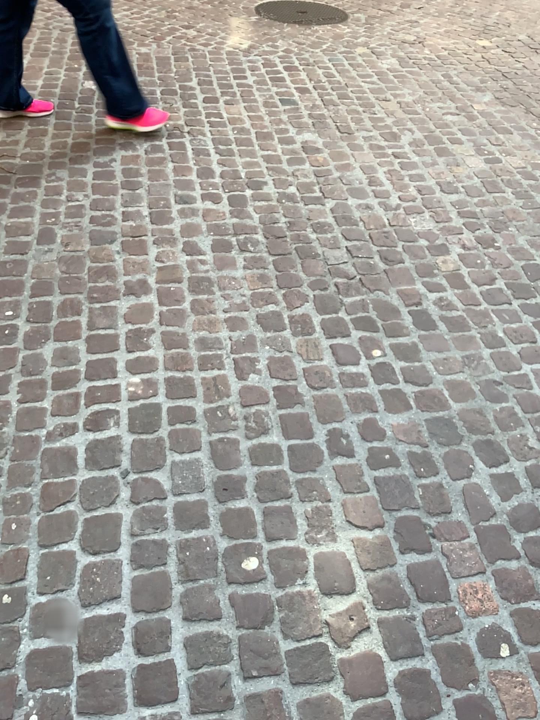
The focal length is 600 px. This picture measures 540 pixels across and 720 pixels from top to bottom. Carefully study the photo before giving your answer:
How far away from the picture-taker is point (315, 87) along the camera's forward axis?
3455 millimetres

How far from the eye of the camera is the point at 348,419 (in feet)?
5.76

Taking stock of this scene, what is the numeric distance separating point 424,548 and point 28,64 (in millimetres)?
3270

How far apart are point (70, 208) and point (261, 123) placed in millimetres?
1175

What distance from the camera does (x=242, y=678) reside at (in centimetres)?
126

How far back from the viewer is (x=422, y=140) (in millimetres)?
3051

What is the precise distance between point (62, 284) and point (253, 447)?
92 centimetres

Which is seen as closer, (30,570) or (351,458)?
(30,570)

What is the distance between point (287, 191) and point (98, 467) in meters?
1.51

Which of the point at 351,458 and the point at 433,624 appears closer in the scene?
the point at 433,624

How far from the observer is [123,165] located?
2605 mm

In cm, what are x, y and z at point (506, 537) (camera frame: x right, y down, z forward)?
(60, 45, 152)

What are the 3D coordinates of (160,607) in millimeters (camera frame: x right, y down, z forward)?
(-249, 560, 1349)

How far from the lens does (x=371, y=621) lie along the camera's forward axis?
135 cm

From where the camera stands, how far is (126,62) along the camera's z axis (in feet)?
8.63

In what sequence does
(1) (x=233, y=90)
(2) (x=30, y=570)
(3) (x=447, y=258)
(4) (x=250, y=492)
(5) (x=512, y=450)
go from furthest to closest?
1. (1) (x=233, y=90)
2. (3) (x=447, y=258)
3. (5) (x=512, y=450)
4. (4) (x=250, y=492)
5. (2) (x=30, y=570)

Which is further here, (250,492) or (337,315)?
(337,315)

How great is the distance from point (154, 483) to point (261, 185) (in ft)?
4.99

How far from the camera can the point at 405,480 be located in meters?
1.62

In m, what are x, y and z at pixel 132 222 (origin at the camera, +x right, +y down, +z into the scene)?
(-0.54, -0.53, 2.33)

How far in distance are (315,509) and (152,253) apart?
116 cm

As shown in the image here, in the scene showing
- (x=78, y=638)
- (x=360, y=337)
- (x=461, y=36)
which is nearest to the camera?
(x=78, y=638)

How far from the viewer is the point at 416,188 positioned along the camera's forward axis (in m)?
2.70
